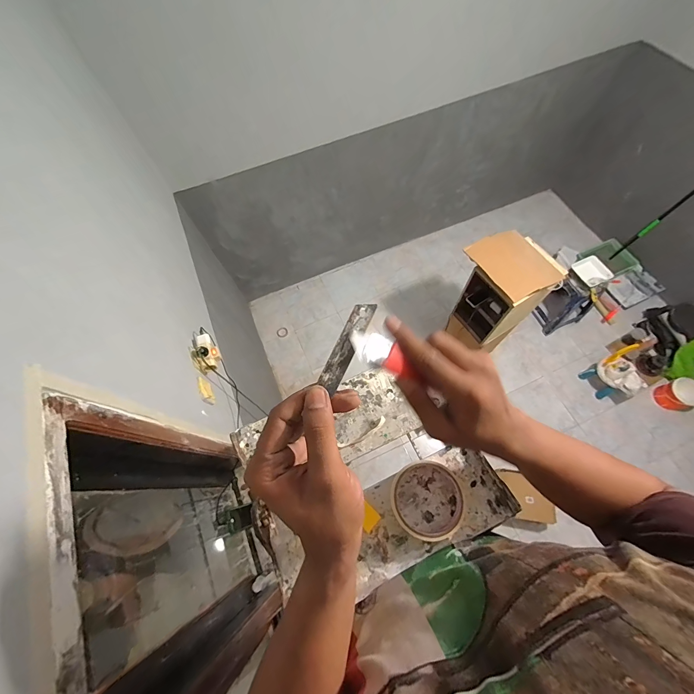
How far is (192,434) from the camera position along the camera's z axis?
0.78m

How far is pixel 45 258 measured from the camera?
0.56 metres

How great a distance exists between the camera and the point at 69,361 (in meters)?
0.49

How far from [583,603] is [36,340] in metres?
0.68

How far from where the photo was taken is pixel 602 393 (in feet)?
7.00

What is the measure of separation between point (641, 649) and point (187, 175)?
1.96 m

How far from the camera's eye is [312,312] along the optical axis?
2698 millimetres

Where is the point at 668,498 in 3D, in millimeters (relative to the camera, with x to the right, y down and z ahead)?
(344, 161, 338)

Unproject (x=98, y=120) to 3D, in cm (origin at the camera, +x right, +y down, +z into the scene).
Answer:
(-81.1, -74.1, 103.3)

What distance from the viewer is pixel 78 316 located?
1.878ft

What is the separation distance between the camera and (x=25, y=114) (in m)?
0.66

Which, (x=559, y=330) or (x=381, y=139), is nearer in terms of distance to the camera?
(x=381, y=139)

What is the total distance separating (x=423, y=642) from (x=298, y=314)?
2.51 meters

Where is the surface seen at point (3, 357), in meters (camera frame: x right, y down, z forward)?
(-0.424, 0.014, 0.391)

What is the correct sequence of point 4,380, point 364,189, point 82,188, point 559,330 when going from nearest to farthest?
1. point 4,380
2. point 82,188
3. point 364,189
4. point 559,330

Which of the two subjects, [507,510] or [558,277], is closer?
[507,510]

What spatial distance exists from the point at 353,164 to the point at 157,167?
1086 millimetres

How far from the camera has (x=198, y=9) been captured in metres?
1.13

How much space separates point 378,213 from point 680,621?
2457 millimetres

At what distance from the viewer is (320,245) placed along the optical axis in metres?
2.46

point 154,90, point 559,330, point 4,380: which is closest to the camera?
point 4,380

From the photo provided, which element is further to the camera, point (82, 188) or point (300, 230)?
point (300, 230)

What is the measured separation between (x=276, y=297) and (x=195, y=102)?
4.717 feet
